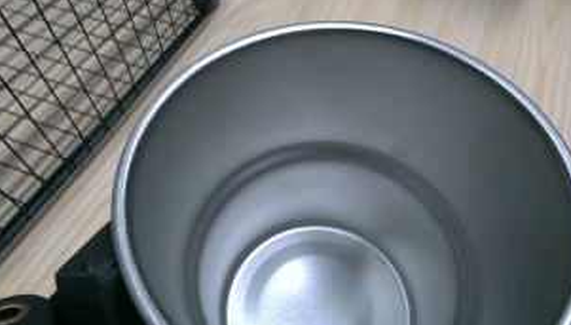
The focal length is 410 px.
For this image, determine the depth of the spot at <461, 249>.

It's roughly 3.5 in from the lens.

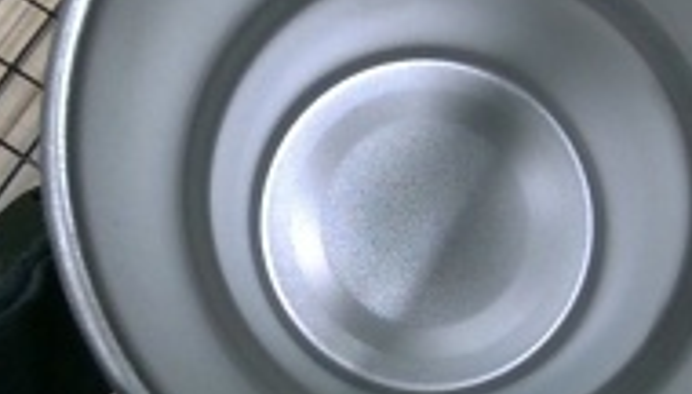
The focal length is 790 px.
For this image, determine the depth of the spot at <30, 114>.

It's roughly 6.3 in from the lens.

